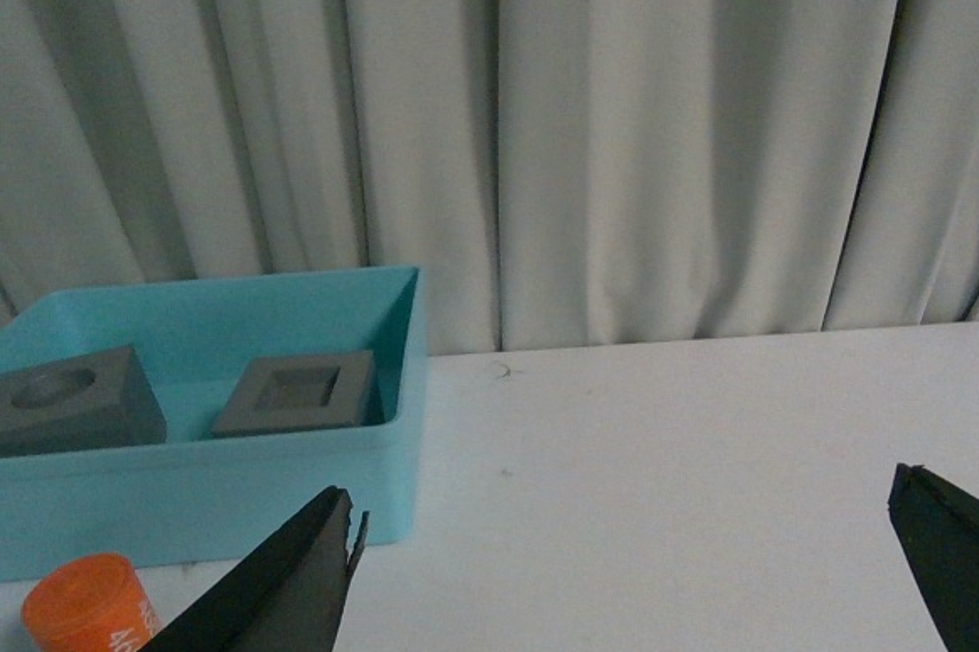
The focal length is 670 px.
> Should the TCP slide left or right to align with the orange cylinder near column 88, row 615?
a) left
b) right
a
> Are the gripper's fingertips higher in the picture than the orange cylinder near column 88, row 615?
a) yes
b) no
a
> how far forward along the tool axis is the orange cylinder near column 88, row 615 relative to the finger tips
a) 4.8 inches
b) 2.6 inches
a
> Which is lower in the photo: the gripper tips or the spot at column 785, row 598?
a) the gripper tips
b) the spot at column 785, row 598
b
